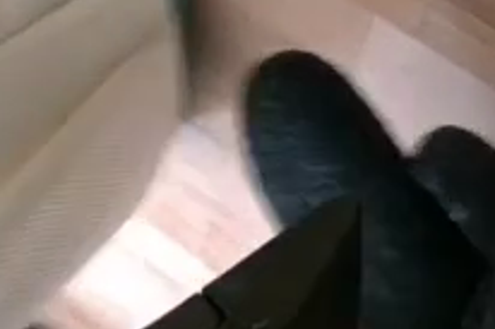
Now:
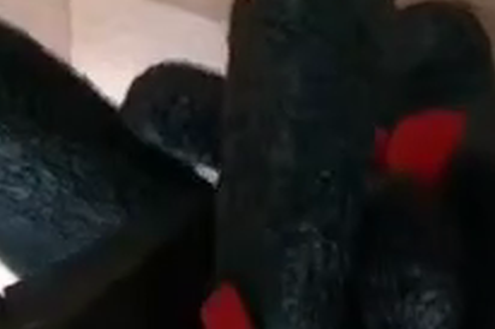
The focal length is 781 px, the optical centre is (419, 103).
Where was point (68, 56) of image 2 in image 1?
[351, 74]
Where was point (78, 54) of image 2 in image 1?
[359, 75]
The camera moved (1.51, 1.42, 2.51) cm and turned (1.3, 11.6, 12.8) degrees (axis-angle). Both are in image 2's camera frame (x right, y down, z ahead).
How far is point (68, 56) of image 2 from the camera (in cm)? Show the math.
In image 1: (351, 74)
Lens distortion: small
With the camera's turn undone = (351, 74) rotated by (-1.3, -11.6, -12.8) degrees = (185, 125)
Parallax in x = 185 - 68 = 117 px
Pixels from centre = 185 - 419 = -234 px
Depth = (focal length * move right - pixels from centre * move ahead) / parallax = (781 * 1.51 - (-234) * 2.51) / 117 = (1179.31 - (-587.34)) / 117 = 1766.65 / 117 = 15.1 cm
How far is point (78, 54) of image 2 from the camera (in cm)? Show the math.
In image 1: (359, 75)
Lens distortion: small
With the camera's turn undone = (359, 75) rotated by (-1.3, -11.6, -12.8) degrees = (194, 125)
Parallax in x = 194 - 78 = 116 px
Pixels from centre = 194 - 419 = -225 px
Depth = (focal length * move right - pixels from centre * move ahead) / parallax = (781 * 1.51 - (-225) * 2.51) / 116 = (1179.31 - (-564.75)) / 116 = 1744.06 / 116 = 15.0 cm
